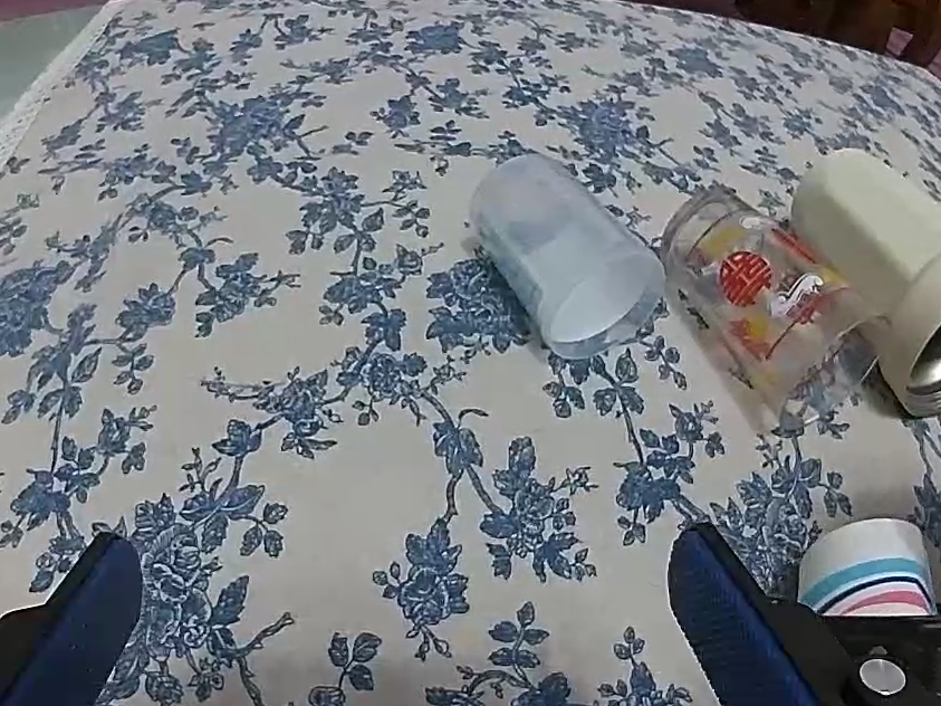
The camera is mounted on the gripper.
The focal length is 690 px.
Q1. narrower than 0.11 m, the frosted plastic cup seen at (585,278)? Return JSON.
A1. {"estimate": true}

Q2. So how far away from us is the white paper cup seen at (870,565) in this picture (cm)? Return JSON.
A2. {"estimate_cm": 17.3}

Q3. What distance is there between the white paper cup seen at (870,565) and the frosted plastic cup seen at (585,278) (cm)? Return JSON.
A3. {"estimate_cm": 16.0}

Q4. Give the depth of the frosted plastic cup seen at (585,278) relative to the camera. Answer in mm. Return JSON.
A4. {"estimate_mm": 278}

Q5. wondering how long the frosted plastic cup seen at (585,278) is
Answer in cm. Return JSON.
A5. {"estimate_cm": 9.9}

